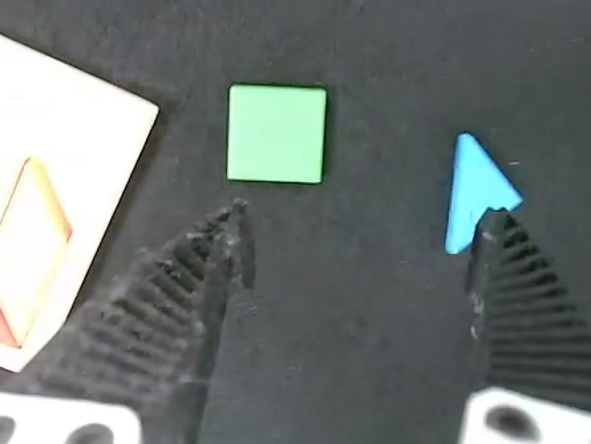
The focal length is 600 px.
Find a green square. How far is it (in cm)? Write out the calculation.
Pixel: (278, 136)
Edges: (228, 131), (325, 135)
Size in the image = √((325 - 228)² + (135 - 131)²) = 97 px
Actual size ≈ 3.7 cm
Depth = focal length · actual size / size in the image = 600 · 3.7 / 97 = 22.9 cm
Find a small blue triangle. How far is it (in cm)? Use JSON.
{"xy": [473, 189], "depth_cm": 23.4}
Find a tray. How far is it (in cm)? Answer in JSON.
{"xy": [75, 116], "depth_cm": 22.9}
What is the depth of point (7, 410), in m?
0.076
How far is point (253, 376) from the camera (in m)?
0.257
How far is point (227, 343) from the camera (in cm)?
25.3
